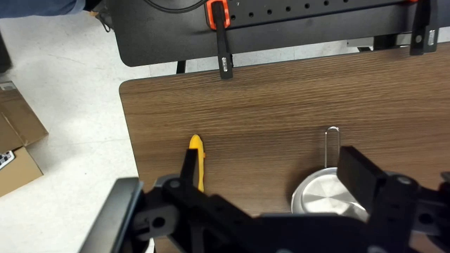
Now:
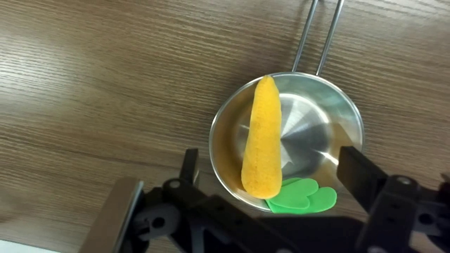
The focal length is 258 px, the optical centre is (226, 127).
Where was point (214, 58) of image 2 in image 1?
[279, 167]
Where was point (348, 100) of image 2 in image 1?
hidden
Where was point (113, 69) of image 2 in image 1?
[226, 186]
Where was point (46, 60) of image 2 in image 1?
hidden
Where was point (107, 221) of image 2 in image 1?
on the gripper
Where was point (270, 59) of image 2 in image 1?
[309, 160]
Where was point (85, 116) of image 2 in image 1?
hidden
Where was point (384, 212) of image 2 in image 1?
on the gripper
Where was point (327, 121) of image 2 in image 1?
hidden
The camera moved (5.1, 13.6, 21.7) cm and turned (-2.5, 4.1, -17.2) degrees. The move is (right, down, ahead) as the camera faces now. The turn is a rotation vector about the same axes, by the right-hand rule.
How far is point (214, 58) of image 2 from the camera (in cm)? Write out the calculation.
Same point in image 1: (279, 167)
Lens distortion: small
Corrected for the turn = (279, 167) rotated by (2.5, -4.1, 17.2) degrees = (248, 166)
Disparity in y = 166 − 58 = 108 px
Pixels from centre = 166 − 127 = 39 px
Depth = (focal length × move down − pixels from centre × move ahead) ÷ disparity = (258 × 13.6 − 39 × 21.7) ÷ 108 = (3508.8 − 846.3) ÷ 108 = 2662.5 ÷ 108 = 24.7 cm
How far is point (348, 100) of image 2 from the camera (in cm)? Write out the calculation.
Same point in image 1: hidden, so can't triangulate
Depth ≈ 21.8 cm
